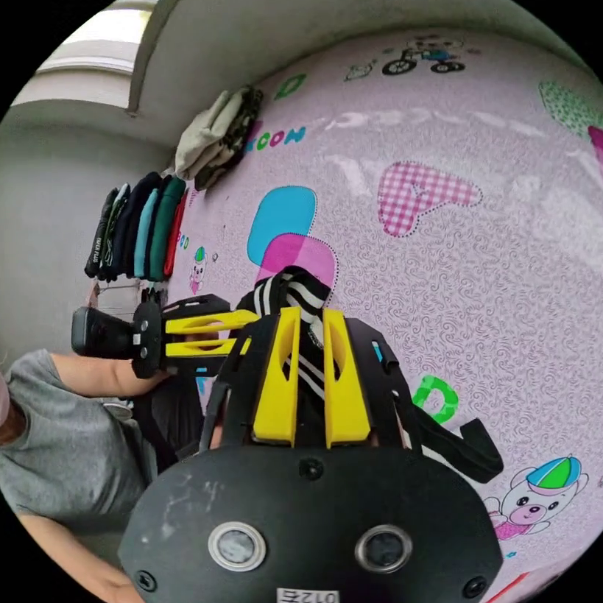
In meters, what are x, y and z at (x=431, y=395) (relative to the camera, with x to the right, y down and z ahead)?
(0.120, 0.087, 0.156)

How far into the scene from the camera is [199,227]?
0.56 meters

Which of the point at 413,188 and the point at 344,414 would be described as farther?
the point at 413,188

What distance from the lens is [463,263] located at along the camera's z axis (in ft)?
0.48

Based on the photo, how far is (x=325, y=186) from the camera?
0.849ft

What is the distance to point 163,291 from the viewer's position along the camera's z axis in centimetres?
80.8

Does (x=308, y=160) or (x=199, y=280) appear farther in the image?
(x=199, y=280)

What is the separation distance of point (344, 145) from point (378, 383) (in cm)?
30.7

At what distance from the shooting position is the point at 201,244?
20.99 inches

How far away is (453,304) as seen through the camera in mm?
152

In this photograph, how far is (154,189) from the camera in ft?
2.10

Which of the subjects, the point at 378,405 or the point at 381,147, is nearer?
the point at 378,405

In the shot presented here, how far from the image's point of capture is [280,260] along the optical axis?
30.4 cm

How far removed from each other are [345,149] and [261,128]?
315 millimetres

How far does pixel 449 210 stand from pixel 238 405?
223 mm

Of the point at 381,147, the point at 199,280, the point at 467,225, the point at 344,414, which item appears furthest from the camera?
the point at 199,280

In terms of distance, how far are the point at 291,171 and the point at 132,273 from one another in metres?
0.75

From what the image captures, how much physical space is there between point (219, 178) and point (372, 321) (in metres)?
0.58

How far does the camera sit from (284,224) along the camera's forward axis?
306 mm

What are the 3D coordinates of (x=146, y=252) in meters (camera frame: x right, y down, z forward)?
(-0.588, -0.189, 0.652)

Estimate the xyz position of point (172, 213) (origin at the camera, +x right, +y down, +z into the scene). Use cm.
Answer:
(-52.6, -35.9, 71.0)

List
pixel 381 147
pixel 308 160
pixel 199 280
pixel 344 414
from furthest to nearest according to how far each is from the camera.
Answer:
1. pixel 199 280
2. pixel 308 160
3. pixel 381 147
4. pixel 344 414

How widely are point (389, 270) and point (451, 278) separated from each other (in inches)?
2.44
